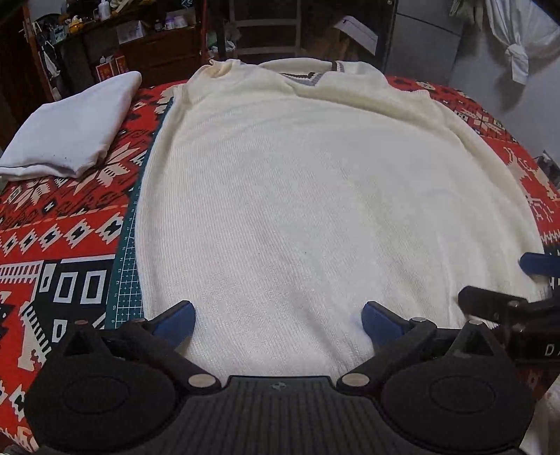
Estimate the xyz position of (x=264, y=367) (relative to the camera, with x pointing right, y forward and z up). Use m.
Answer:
(-0.008, 0.131, -0.067)

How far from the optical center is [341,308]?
0.151 m

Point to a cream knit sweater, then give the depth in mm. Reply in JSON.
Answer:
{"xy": [315, 196], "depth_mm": 206}

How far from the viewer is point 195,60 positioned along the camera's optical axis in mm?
1236

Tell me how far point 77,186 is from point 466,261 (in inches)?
15.92

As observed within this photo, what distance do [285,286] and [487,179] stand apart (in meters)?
0.276

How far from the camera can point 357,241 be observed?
0.183 meters

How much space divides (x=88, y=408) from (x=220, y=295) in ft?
0.385

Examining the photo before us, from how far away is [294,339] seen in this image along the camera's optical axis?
0.141 meters

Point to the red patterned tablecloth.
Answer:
(53, 224)

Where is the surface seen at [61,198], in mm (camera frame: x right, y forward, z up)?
(-255, 223, 54)

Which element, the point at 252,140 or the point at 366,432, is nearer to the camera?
the point at 366,432

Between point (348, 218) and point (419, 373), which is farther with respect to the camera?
point (348, 218)

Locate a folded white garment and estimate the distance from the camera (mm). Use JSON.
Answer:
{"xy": [74, 130], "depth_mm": 248}

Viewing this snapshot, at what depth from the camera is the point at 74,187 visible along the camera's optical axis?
0.232m

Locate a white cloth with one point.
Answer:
[522,42]

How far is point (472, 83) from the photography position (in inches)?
43.79

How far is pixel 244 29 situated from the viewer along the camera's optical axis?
4.165 feet

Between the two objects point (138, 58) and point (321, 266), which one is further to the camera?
point (138, 58)

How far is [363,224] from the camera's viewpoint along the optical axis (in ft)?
0.628

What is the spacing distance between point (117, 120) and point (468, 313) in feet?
1.424
